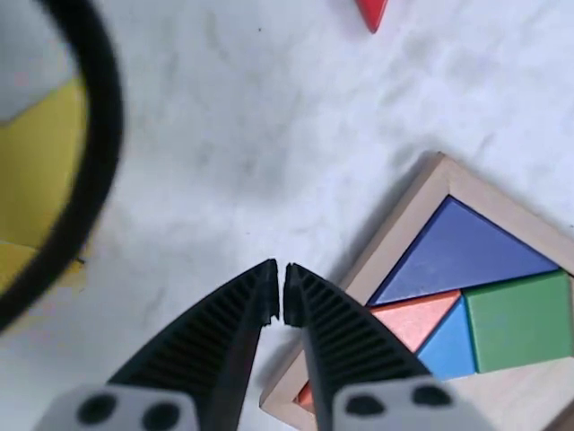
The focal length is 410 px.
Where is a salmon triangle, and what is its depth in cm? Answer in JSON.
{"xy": [418, 320], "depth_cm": 14.7}
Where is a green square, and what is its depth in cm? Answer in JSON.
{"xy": [520, 320], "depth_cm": 14.4}
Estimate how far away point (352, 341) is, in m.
0.093
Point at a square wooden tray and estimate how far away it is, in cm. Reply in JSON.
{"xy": [394, 224], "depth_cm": 14.0}
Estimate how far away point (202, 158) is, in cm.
14.6
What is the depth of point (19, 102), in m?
0.142
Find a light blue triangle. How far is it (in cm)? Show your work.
Pixel: (447, 349)
Edge pixels: (426, 341), (470, 335)
Size in the image = √((470 - 426)² + (341 - 335)²) = 44 px
Physical size ≈ 1.5 cm
Distance from the camera = focal length · physical size / size in the image = 410 · 1.5 / 44 = 14.0 cm
